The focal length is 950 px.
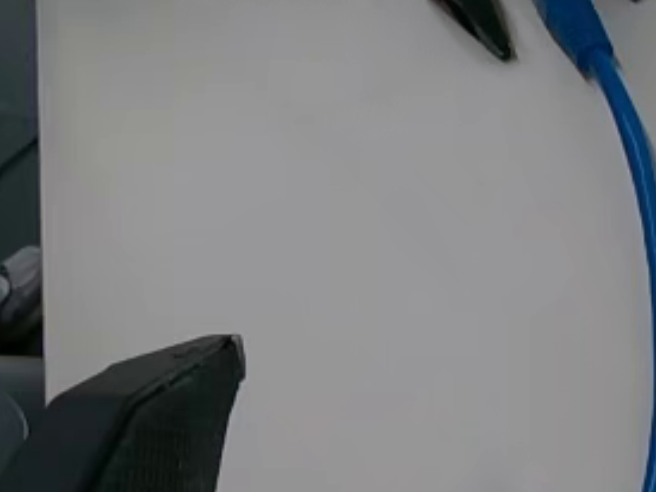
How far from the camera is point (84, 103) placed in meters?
0.283

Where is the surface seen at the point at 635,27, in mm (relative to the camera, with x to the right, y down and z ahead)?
(78, -55, 231)

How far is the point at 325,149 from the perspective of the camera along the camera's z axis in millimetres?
243

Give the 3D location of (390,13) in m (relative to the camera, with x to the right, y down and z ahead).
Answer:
(0.018, -0.064, 0.261)

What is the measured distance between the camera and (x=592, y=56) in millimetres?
227

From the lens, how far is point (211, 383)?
0.313ft

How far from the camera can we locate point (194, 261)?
240mm

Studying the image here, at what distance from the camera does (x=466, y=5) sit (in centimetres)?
23.6

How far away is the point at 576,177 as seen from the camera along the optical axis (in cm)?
21.4

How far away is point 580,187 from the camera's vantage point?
0.694 feet

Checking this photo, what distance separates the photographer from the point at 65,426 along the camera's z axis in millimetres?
76

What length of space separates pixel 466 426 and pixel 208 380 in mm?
105

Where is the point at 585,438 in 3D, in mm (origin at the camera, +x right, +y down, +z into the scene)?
(51, 38, 179)
